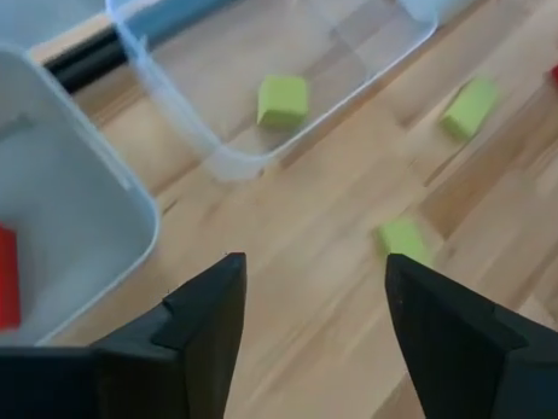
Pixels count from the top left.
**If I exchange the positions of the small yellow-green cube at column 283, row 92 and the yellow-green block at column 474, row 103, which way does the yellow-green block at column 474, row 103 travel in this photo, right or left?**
left

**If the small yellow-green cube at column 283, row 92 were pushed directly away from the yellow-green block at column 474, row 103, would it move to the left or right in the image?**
left

